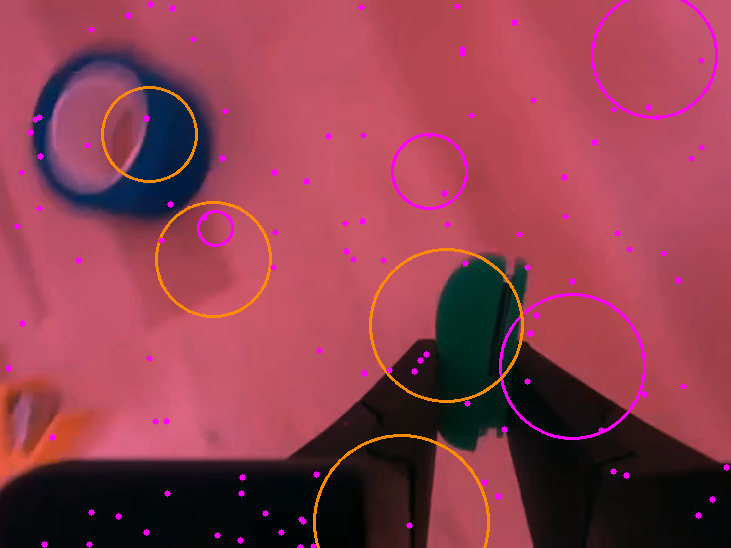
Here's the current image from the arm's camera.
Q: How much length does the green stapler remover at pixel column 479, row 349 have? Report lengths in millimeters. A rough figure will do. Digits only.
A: 40
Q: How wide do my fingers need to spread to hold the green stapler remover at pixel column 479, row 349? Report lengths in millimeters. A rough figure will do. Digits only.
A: 16
